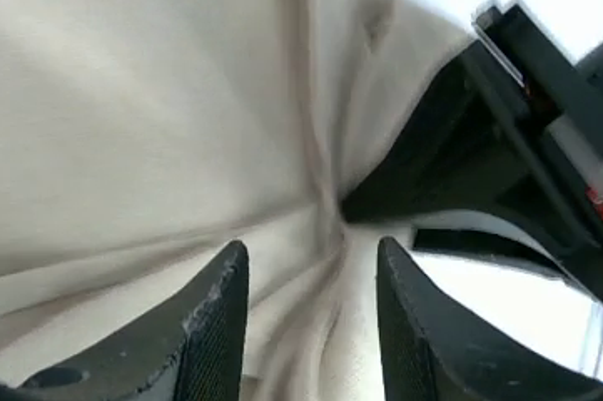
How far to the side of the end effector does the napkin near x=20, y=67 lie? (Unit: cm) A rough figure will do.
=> Left 8 centimeters.
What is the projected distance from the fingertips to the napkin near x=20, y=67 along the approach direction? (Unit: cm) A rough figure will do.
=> 7 centimeters.
